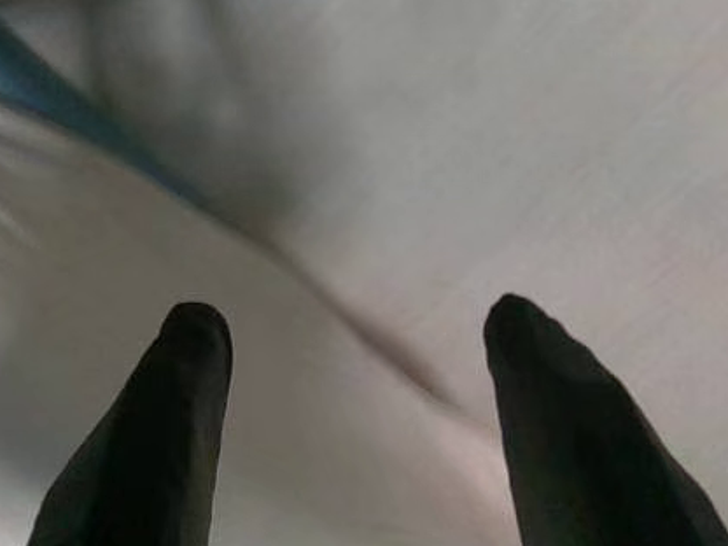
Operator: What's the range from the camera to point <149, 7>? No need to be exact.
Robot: 0.52 metres
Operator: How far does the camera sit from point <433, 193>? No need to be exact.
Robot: 0.69 metres
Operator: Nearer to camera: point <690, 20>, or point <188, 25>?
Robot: Point <188, 25>
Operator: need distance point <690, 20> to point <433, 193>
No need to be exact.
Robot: 0.31 metres
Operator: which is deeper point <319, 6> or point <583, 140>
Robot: Point <583, 140>
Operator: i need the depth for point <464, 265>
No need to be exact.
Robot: 0.74 metres
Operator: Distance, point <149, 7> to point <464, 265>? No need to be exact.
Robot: 0.39 metres
